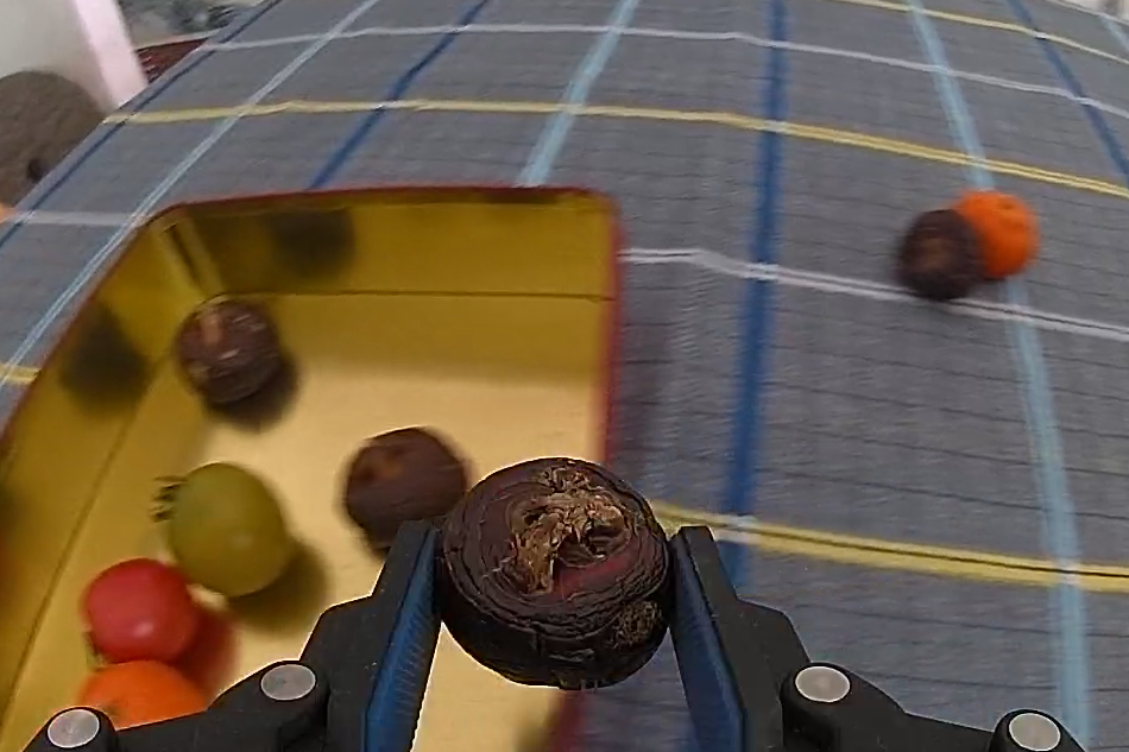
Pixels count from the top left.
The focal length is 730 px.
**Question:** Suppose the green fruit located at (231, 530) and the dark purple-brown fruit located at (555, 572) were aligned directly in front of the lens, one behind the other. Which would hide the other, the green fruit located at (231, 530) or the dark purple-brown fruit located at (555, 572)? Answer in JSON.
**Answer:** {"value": "the dark purple-brown fruit"}

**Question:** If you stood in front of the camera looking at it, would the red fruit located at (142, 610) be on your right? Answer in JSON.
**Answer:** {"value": "yes"}

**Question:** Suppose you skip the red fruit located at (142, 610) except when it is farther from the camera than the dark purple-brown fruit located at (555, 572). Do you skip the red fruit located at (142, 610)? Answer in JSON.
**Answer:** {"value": "no"}

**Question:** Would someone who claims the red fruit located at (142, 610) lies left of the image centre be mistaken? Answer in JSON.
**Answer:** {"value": "no"}

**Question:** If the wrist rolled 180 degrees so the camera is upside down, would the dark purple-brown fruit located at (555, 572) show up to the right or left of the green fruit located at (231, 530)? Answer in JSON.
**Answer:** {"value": "left"}

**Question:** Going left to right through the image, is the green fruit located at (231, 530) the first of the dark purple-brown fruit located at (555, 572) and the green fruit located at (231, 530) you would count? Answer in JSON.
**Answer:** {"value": "yes"}

